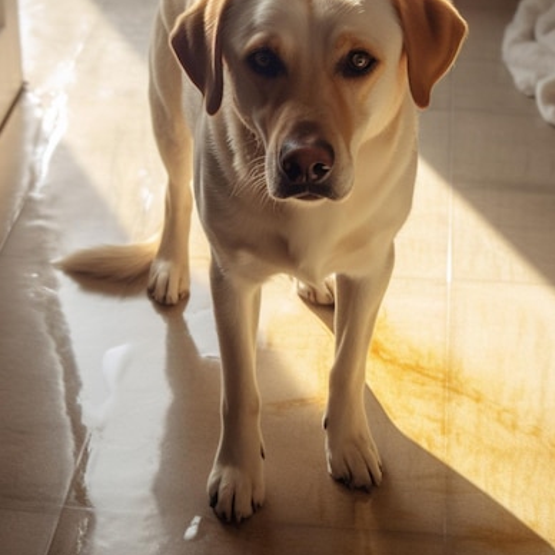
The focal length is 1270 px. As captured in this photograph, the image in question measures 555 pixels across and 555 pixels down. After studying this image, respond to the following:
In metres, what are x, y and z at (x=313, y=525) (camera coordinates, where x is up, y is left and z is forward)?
(-0.36, -0.05, 1.86)

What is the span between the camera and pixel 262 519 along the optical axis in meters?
1.87

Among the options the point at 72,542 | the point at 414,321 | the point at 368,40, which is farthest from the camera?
the point at 414,321

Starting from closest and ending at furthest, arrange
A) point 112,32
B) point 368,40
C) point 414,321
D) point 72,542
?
point 368,40 < point 72,542 < point 414,321 < point 112,32

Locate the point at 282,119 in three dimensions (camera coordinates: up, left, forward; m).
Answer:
(0.19, -0.01, 1.49)

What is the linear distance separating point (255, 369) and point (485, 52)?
1.39m

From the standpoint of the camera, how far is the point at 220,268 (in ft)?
5.80

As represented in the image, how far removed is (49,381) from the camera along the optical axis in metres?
2.12

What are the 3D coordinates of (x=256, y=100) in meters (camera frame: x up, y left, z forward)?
(0.22, 0.03, 1.54)

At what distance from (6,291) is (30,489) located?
0.52 metres

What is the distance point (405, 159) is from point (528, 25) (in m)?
1.55

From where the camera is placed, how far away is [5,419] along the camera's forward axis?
2037mm

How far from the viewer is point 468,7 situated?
3.30 meters

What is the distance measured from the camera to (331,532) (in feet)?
6.06

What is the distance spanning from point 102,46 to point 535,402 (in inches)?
60.2

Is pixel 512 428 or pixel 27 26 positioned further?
pixel 27 26

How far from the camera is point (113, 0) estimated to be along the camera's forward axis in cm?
328

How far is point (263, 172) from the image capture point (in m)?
1.63

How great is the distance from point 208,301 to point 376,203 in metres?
0.69

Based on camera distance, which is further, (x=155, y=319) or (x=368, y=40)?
(x=155, y=319)

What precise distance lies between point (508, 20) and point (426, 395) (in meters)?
1.47

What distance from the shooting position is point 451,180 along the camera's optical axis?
8.70ft

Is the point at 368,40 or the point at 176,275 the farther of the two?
the point at 176,275
